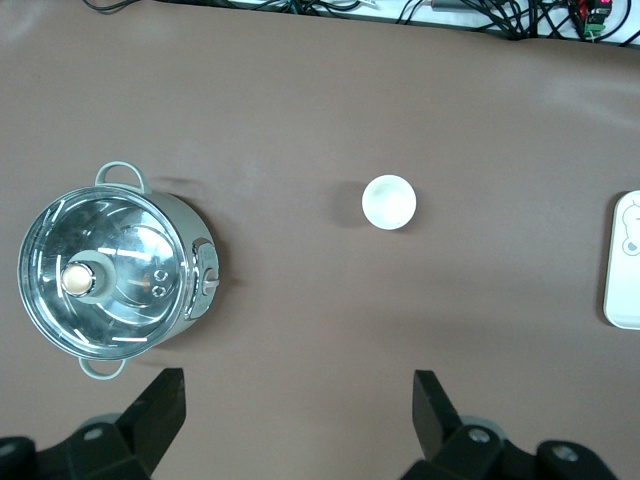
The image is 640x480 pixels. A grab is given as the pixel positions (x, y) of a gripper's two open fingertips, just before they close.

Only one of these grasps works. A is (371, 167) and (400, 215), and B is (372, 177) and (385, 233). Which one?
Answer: B

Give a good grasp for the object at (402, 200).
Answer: [[366, 183], [401, 228]]

